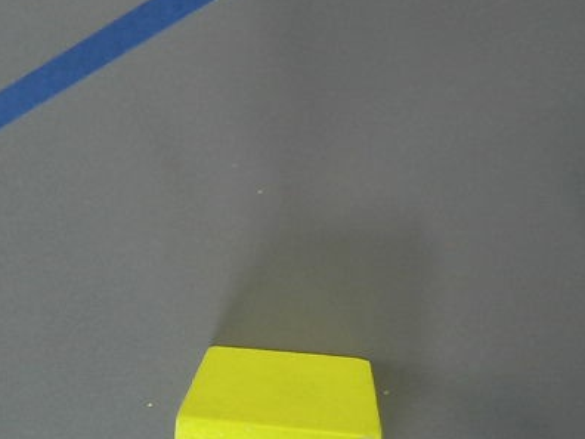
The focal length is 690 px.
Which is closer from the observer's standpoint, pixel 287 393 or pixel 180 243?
pixel 287 393

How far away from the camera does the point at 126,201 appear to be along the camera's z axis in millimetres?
209

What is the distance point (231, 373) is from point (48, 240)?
0.235ft

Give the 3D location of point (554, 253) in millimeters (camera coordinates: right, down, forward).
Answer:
(76, 10, 206)

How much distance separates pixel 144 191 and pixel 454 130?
3.71 inches

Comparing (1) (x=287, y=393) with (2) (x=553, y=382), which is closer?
(1) (x=287, y=393)

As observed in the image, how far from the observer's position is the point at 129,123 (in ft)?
0.67

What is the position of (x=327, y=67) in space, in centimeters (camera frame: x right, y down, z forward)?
(1.0, -4.4, 19.8)

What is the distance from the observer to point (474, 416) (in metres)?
0.22

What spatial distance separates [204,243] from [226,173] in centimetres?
2.3

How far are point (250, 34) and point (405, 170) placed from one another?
2.38 inches

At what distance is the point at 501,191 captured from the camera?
20.3cm

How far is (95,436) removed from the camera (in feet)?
0.74

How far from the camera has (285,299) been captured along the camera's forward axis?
213 mm

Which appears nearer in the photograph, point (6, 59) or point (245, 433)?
point (245, 433)

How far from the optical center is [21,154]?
20.8cm

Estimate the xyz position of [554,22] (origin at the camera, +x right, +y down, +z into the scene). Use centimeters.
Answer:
(7.3, -5.5, 19.3)

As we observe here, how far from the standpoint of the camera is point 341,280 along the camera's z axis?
0.21 m

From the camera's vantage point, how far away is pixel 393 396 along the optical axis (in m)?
0.22

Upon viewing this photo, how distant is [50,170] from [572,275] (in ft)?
0.52

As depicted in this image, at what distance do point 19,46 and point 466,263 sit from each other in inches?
5.86
